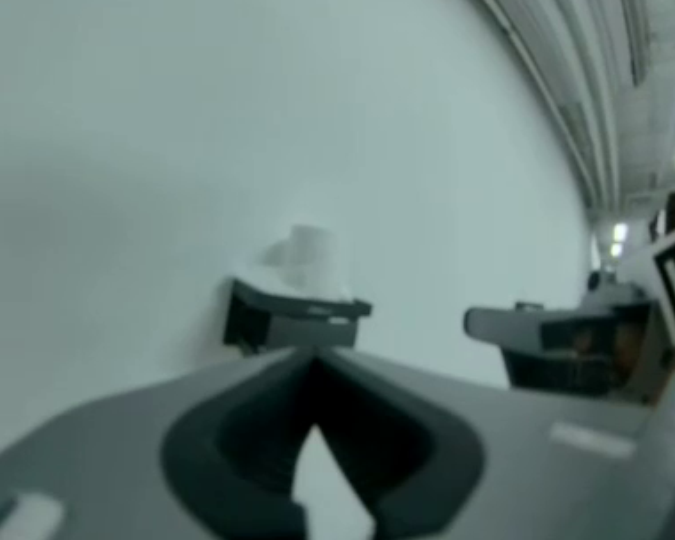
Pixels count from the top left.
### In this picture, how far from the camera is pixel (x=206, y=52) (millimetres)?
282 mm

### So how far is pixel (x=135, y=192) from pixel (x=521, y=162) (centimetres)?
144 cm

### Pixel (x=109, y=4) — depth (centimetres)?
18 cm

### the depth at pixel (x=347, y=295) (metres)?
0.40 m

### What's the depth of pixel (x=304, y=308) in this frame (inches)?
12 in

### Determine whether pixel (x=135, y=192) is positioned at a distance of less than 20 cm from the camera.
nope

